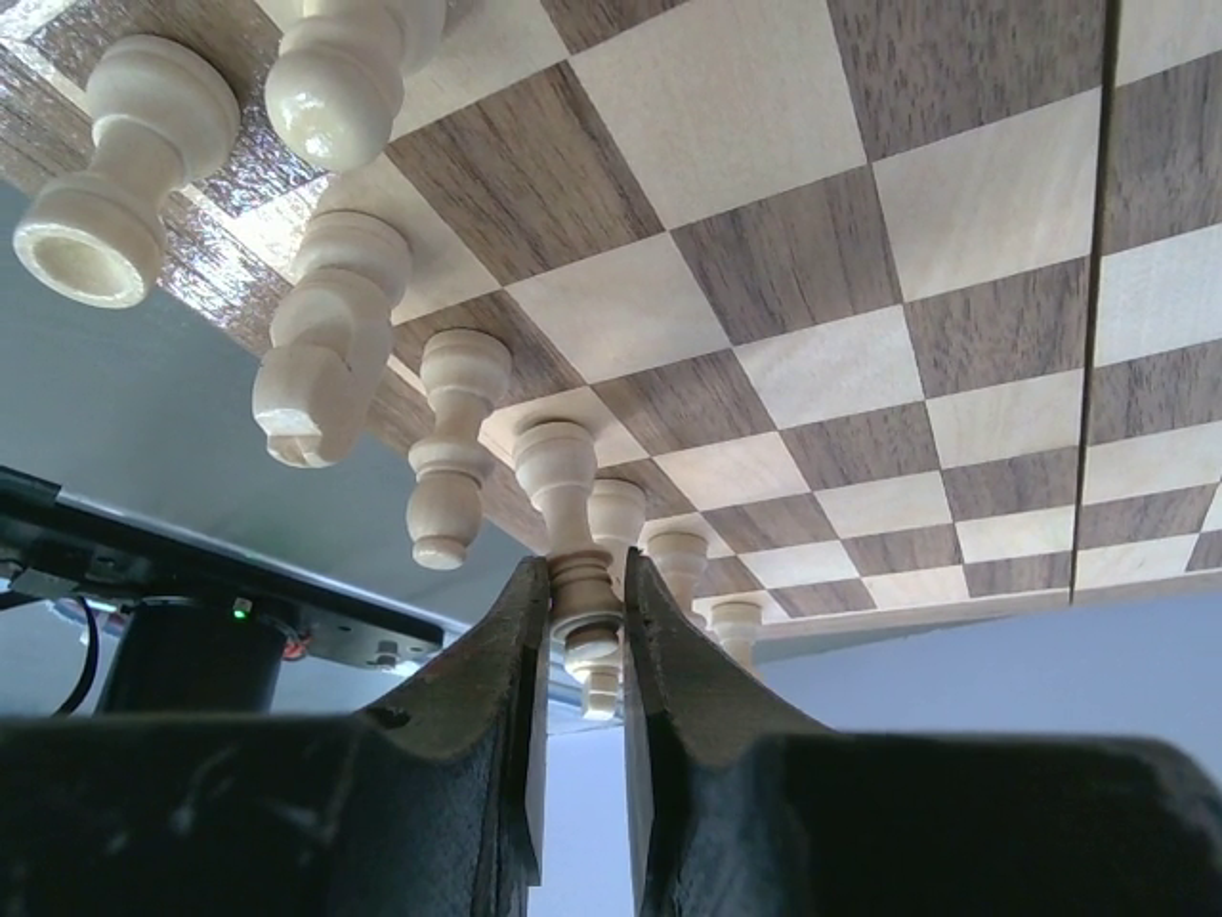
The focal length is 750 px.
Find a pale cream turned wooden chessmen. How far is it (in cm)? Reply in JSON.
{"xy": [163, 109], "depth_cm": 8.8}
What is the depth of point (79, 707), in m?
0.300
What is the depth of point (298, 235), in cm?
11.7
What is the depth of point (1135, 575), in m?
0.222
